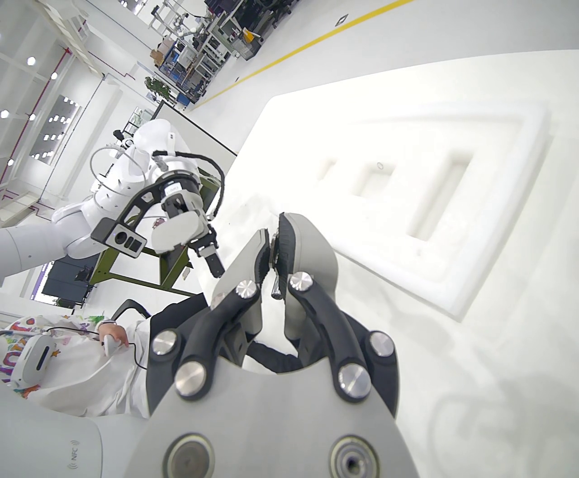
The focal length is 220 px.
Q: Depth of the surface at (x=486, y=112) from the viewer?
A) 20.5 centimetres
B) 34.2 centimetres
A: A
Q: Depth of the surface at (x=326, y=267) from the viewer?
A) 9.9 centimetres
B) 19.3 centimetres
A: A
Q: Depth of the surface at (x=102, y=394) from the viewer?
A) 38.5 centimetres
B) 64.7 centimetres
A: B
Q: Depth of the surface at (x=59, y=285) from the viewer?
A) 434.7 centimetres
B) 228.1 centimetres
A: A
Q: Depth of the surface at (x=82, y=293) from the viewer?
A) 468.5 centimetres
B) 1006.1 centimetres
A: A
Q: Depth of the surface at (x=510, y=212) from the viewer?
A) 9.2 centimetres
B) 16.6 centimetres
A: B
